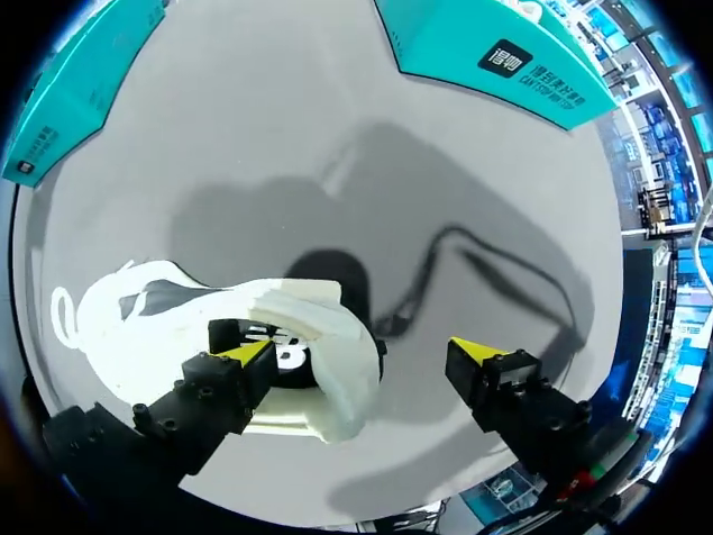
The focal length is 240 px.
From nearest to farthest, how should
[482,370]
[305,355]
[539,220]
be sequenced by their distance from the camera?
[482,370]
[305,355]
[539,220]

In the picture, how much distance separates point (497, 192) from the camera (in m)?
0.22

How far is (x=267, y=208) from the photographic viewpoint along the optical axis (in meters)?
0.18

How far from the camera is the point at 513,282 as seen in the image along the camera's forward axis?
0.746 feet

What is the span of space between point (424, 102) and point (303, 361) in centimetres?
27.1

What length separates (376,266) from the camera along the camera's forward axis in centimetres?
20.1

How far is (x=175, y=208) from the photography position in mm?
169

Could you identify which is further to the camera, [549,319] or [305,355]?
[549,319]

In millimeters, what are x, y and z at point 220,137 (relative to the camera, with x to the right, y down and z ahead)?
(-129, -120, 173)

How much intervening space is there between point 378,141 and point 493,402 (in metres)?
0.21

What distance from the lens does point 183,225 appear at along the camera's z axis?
0.561 ft

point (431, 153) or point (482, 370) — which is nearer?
point (482, 370)

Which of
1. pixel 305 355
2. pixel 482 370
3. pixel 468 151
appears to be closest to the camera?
pixel 482 370

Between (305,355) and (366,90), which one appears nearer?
(305,355)

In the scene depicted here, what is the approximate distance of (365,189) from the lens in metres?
0.20

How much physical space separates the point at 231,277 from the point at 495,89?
37.5 centimetres

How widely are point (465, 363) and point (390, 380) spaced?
136 mm

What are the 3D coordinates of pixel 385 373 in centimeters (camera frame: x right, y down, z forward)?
(2.6, 9.8, 20.4)

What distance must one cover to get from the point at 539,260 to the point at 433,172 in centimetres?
18.0

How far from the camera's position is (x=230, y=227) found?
17.9 cm

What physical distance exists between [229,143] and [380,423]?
1.009 feet

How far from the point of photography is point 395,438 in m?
0.21

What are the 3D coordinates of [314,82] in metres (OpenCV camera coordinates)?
(-0.044, -0.187, 0.186)
